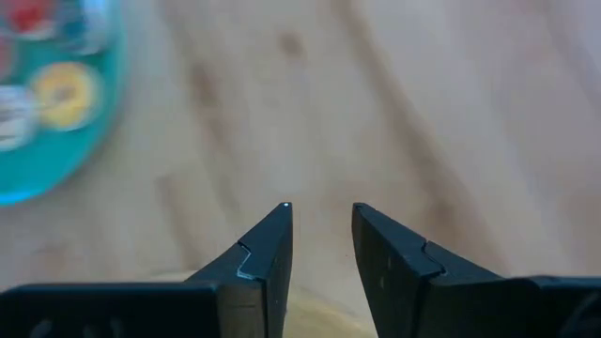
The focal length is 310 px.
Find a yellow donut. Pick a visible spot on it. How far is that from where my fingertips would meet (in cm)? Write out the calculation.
Where the fingertips would meet: at (328, 221), depth: about 10.9 cm
Yellow donut: at (66, 88), depth: about 21.1 cm
Forward = object depth - fingertip depth = 21.1 - 10.9 = 10.2 cm
Right of the fingertips: about -17.2 cm
Down from the fingertips: about -7.4 cm
Straight-line distance = sqrt(forward^2 + right^2 + down^2) = sqrt(10.2^2 + (-17.2)^2 + (-7.4)^2) = 21.3 cm
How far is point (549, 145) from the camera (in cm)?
17.4
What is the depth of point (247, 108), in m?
0.207
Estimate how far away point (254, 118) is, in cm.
20.6
